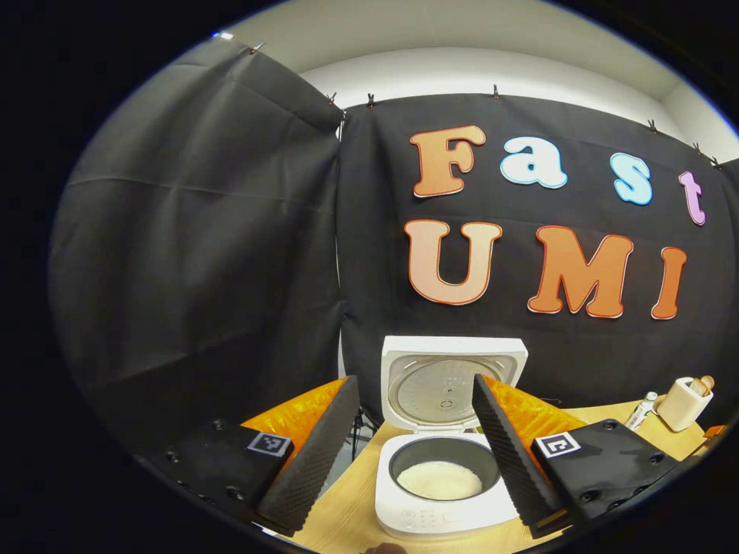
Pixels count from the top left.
Q: Distance from camera: which is greater, pixel (254, 295) or pixel (289, 337)?
A: Pixel (289, 337).
Q: Measure pixel (479, 445) to pixel (394, 157), straight line.
A: 98 cm.
Q: Depth estimate for pixel (381, 153), please.
A: 82 cm.
Q: What's the camera's distance to pixel (564, 394)?
A: 55 cm.
Q: Checking: how far is pixel (381, 153) from pixel (579, 186)?
A: 71 cm.
Q: For this image, determine the depth of pixel (394, 157).
A: 79 cm.
Q: Work out how far pixel (479, 445) is from the camera's viewpoint.
A: 32 cm.
